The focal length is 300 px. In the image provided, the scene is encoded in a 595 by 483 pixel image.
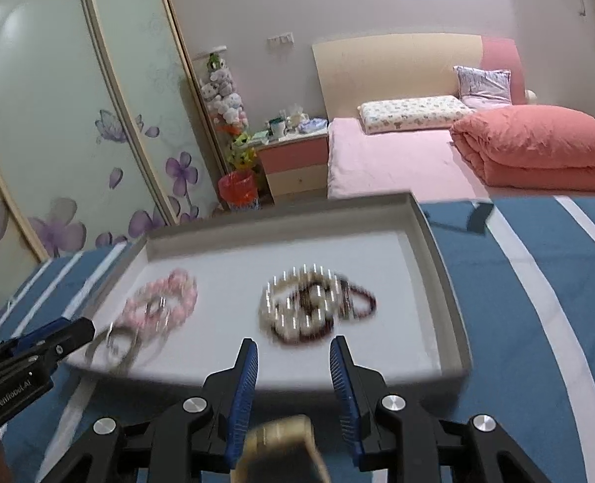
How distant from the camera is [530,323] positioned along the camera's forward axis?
167 millimetres

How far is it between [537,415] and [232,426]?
0.17 m

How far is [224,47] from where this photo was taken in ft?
5.63

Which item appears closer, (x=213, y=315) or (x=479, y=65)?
(x=213, y=315)

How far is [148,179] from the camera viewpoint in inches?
58.06

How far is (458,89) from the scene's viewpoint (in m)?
1.67

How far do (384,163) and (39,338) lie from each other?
1.27 m

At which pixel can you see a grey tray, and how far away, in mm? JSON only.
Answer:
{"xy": [447, 290], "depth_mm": 181}

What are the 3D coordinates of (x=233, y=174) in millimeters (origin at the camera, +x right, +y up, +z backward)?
(-442, 472, -2061)

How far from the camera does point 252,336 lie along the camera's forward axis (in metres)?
0.22

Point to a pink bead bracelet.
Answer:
[163, 302]

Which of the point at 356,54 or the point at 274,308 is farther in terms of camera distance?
the point at 356,54

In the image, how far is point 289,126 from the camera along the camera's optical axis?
76.31 inches

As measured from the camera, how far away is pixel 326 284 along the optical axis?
238 mm

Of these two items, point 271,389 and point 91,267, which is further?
point 91,267

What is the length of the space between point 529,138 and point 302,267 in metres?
0.99

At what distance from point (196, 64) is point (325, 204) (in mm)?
2071

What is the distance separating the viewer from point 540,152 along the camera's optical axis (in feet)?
2.46

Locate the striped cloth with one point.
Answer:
(566,344)

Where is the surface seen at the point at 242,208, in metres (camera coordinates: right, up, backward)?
(-0.361, 0.221, -1.985)
